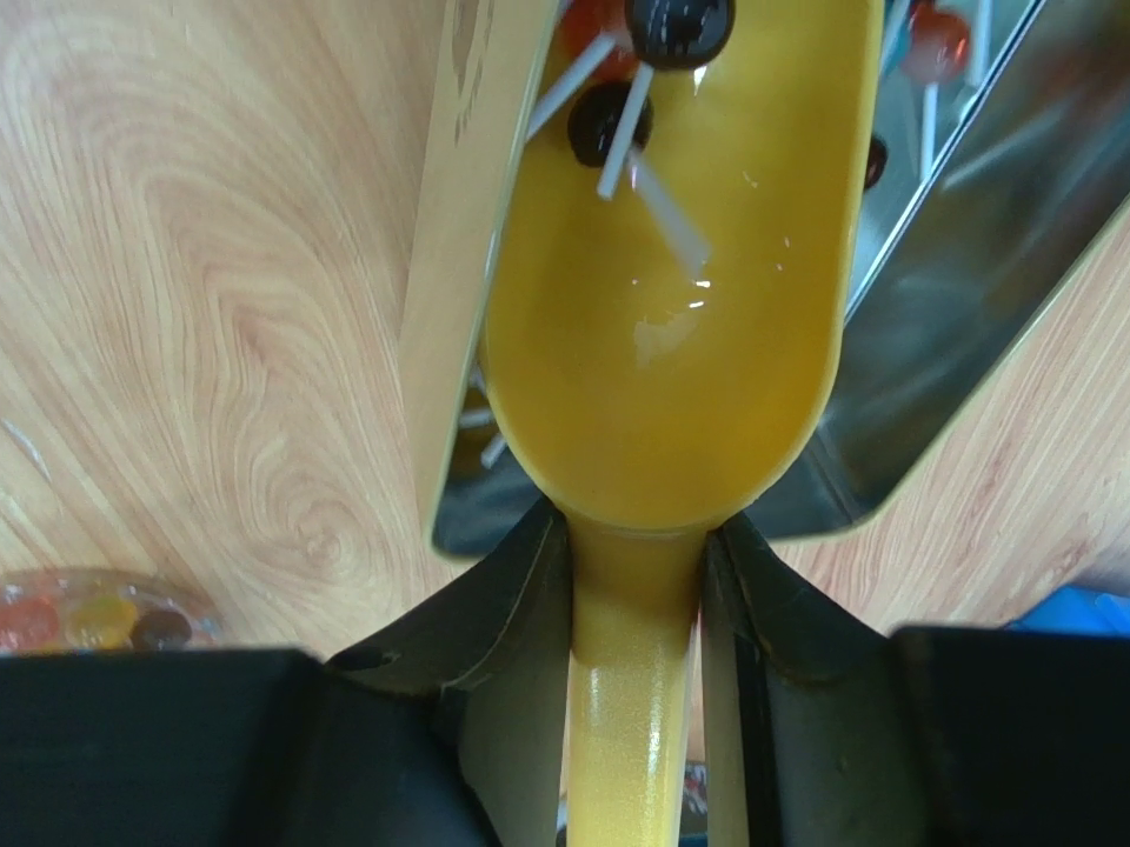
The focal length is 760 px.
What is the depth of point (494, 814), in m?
0.066
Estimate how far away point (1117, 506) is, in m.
0.429
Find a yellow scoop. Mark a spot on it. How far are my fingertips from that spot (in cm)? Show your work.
Where the fingertips would meet: pixel (628, 508), depth ≈ 14.9 cm
Yellow scoop: pixel (659, 368), depth ≈ 12.7 cm
Ahead = object depth − fingertip depth = 12.7 − 14.9 = -2.2 cm
Right of the fingertips ≈ 0.5 cm
Down from the fingertips ≈ -2.6 cm
Distance = √(ahead² + right² + down²) = √((-2.2)² + 0.5² + (-2.6)²) = 3.4 cm
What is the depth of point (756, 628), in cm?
8.1
